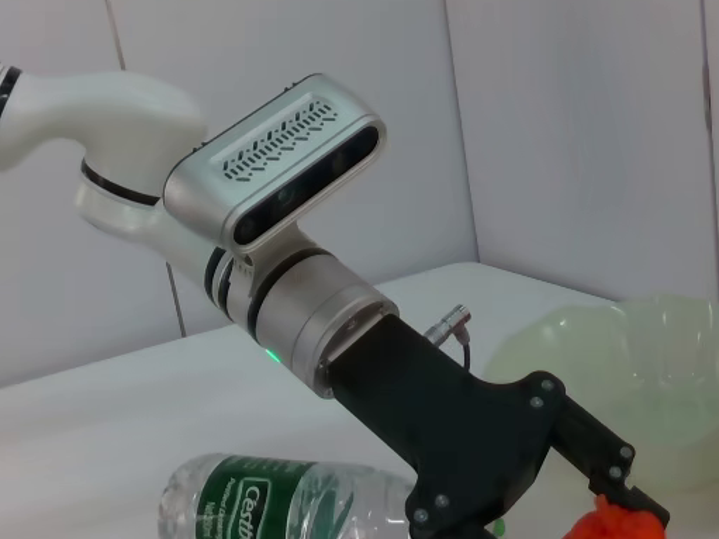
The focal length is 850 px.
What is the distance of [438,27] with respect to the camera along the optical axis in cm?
96.0

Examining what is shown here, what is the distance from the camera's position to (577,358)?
1.919 feet

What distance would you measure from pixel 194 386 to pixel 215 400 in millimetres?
46

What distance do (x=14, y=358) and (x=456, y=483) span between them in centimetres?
68.3

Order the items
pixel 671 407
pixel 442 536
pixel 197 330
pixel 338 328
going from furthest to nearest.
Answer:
pixel 197 330 → pixel 671 407 → pixel 338 328 → pixel 442 536

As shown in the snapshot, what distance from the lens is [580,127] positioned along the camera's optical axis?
0.785m

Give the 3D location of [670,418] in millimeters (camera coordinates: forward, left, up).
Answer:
(546, -199, -96)

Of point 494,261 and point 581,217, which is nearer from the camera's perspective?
point 581,217

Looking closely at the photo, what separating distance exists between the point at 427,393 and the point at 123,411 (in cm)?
46.6

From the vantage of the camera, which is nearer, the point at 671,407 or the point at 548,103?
the point at 671,407

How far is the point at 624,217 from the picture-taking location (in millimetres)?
760

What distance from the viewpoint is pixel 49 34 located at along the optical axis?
0.813 metres

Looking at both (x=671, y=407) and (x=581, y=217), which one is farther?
(x=581, y=217)

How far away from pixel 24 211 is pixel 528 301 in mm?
497

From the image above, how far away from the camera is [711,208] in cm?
66.1

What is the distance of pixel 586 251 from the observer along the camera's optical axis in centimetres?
83.0

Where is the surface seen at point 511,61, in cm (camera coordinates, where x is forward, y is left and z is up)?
(86.1, -15.5, 21.2)

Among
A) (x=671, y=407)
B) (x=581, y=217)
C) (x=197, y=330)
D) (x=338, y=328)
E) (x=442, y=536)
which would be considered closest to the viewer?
(x=442, y=536)

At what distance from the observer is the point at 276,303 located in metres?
0.354

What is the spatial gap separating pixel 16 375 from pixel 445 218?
0.496m

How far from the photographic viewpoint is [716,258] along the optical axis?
2.192 ft

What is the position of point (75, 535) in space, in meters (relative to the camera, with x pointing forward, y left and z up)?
(0.533, 0.172, -0.162)

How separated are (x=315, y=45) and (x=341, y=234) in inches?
8.27
